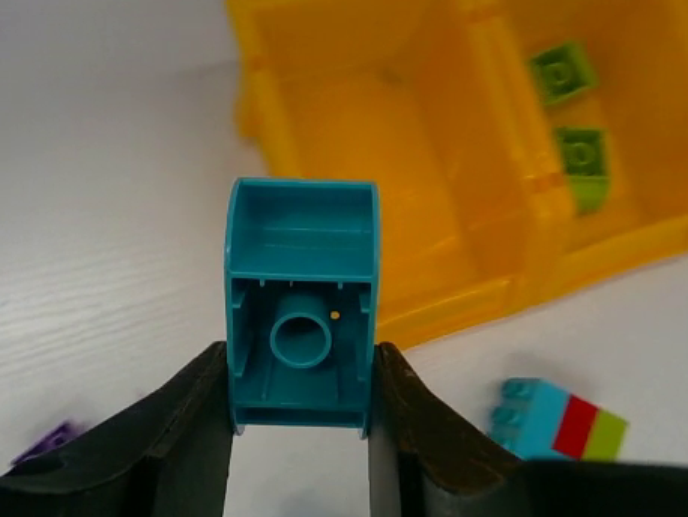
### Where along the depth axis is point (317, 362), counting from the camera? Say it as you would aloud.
Fourteen centimetres.

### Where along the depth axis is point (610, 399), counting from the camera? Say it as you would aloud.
Thirty-five centimetres.

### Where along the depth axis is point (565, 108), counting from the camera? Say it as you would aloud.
Thirty-seven centimetres.

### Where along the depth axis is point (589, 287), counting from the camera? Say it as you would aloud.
Thirty-six centimetres.

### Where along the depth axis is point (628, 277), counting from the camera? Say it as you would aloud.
Thirty-seven centimetres.

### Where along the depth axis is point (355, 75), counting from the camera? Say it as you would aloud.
Thirty-five centimetres.

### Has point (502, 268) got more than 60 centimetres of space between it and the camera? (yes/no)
No.

